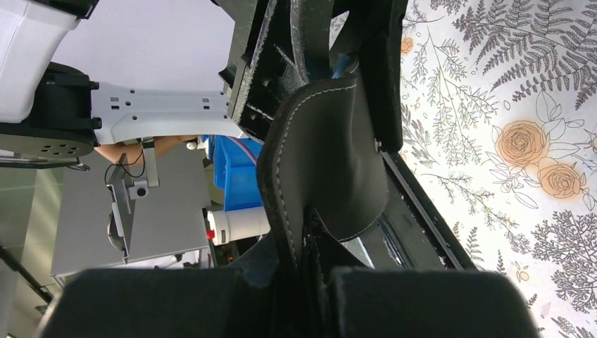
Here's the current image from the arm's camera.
> need distance the surface at x=208, y=202 to the surface at x=215, y=228
Report lengths in m.
approx. 1.691 m
> need distance the surface at x=288, y=233 to the surface at x=175, y=77
Report lengths in m.
approx. 0.733 m
> need distance the surface at x=268, y=270 to the surface at x=485, y=155
Report lengths in m.
approx. 0.283 m
> Tell me which of the surface at x=175, y=77 and the surface at x=208, y=202 sits nearer to the lens.
the surface at x=175, y=77
